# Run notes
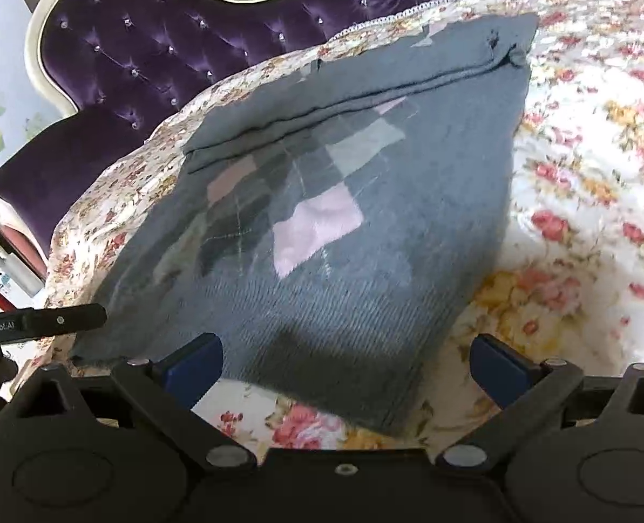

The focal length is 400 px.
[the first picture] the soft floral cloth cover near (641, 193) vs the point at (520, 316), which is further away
The soft floral cloth cover near (641, 193)
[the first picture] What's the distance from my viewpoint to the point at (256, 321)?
Around 201 mm
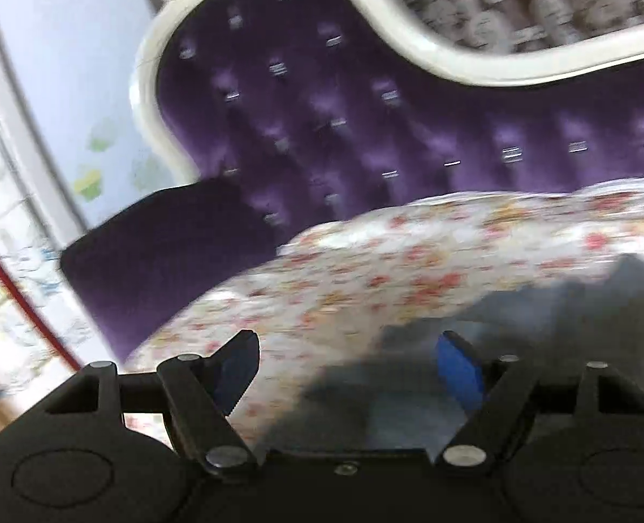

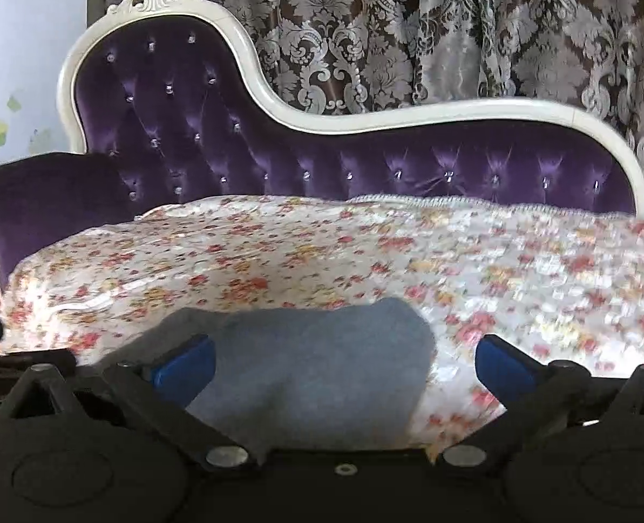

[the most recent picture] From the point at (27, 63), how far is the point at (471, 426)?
Around 1084 mm
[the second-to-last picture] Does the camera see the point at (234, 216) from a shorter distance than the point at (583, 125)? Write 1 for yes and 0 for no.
0
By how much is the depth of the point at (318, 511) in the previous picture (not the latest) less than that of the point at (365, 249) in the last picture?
462 mm
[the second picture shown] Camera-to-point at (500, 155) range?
Around 459 mm
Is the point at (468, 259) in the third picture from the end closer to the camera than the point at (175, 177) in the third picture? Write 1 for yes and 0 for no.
1
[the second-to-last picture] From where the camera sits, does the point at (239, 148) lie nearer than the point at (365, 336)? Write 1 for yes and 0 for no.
0
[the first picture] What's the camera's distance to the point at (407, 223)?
Around 201 mm
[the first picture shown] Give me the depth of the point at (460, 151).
Around 230 mm
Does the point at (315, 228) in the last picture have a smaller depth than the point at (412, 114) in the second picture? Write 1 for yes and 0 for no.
0
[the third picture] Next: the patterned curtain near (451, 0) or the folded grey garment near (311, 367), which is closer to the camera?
The folded grey garment
